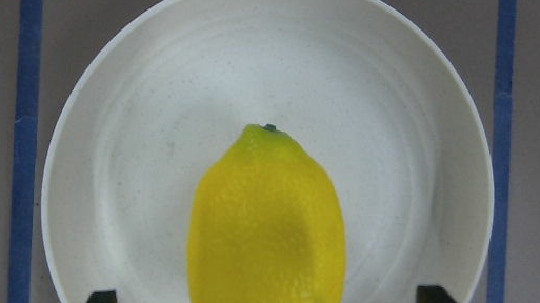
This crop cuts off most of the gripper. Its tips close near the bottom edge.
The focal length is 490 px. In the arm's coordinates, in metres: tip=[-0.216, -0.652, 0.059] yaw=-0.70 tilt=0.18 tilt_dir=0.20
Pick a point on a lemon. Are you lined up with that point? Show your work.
Lemon: pixel (267, 249)
Where the gripper would land: (258, 290)
Gap right in the picture ≈ 0.003 m
Gap up in the picture ≈ 0.015 m
Picture right, in the arm's axes = (cos(yaw), sin(yaw)) = (cos(-0.70), sin(-0.70)) = (0.765, -0.644)
Picture up, in the arm's axes = (-sin(yaw), cos(yaw)) = (0.644, 0.765)
Move = gap right * picture right + gap up * picture up = 0.003 * (0.765, -0.644) + 0.015 * (0.644, 0.765) = (0.012, 0.010) m
Goal = tip + move = (-0.216, -0.652) + (0.012, 0.010) = (-0.204, -0.642) m
Distance to move = sqrt(0.012^2 + 0.010^2) = 0.016 m
Lined up (within 0.02 m)? 0.016 < 0.02, so yes
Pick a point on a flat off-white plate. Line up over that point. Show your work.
Flat off-white plate: pixel (152, 81)
Where the gripper would land: (258, 290)
Gap right in the picture ≈ -0.037 m
Gap up in the picture ≈ 0.080 m
Picture right, in the arm's axes = (cos(yaw), sin(yaw)) = (cos(-0.70), sin(-0.70)) = (0.765, -0.644)
Picture up, in the arm's axes = (-sin(yaw), cos(yaw)) = (0.644, 0.765)
Move = gap right * picture right + gap up * picture up = -0.037 * (0.765, -0.644) + 0.080 * (0.644, 0.765) = (0.023, 0.085) m
Goal = tip + move = (-0.216, -0.652) + (0.023, 0.085) = (-0.193, -0.567) m
Distance to move = sqrt(0.023^2 + 0.085^2) = 0.088 m
Already lined up (within 0.02 m)? 0.088 >= 0.02, so no
